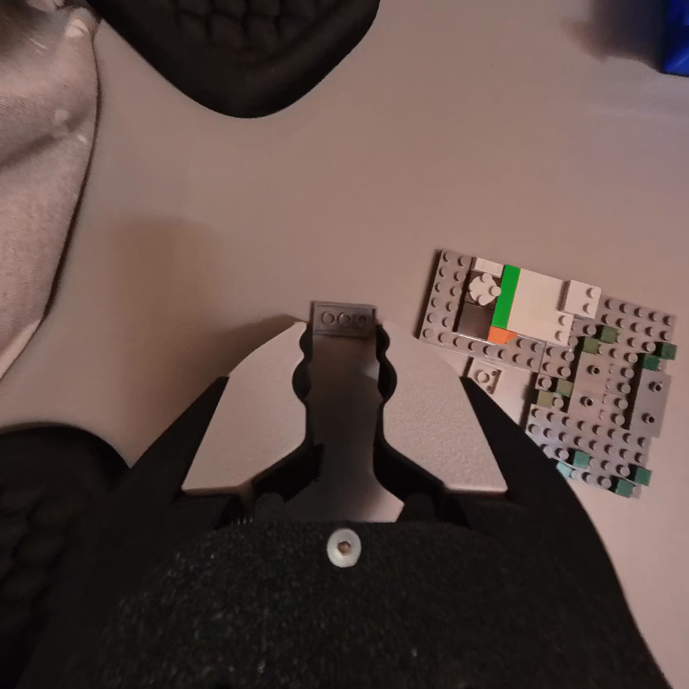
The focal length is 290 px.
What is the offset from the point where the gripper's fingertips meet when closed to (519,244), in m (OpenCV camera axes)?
(0.092, -0.044, 0.008)

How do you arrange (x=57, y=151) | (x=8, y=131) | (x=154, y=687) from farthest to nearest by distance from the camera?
(x=57, y=151), (x=8, y=131), (x=154, y=687)

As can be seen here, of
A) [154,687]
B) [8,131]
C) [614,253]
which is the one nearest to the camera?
[154,687]

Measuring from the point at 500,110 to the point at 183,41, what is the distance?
15.9 centimetres

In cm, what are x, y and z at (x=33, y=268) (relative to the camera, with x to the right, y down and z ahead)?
(-13.3, -3.2, 12.4)

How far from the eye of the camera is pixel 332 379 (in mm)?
146

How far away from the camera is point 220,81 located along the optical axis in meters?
0.136

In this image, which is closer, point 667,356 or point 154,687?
point 154,687

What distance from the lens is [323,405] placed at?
146 mm

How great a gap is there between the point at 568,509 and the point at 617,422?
0.127 m

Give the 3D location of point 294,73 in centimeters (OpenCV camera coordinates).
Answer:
(-2.5, -13.2, 14.1)

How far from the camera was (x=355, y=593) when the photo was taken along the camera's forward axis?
4.4cm

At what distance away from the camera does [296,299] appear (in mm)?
148

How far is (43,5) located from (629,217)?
31.4 cm

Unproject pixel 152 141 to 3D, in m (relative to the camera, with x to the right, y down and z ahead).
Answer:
(-0.098, -0.104, 0.148)

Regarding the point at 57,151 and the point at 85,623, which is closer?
the point at 85,623

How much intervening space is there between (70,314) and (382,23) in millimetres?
222

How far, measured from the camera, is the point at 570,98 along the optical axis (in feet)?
0.513

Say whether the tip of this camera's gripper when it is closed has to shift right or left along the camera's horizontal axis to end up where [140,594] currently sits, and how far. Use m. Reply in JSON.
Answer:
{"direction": "left", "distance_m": 0.031}

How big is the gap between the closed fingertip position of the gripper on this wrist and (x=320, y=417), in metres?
0.047

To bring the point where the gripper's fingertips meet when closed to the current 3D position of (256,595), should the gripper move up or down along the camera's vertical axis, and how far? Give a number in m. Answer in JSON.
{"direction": "down", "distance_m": 0.047}

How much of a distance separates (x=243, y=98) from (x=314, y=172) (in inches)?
1.81

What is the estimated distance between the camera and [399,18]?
6.11 inches

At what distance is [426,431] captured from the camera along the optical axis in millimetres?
75

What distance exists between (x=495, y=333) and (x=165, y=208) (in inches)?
7.00

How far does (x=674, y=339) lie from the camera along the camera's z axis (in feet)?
0.501

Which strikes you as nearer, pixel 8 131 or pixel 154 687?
pixel 154 687
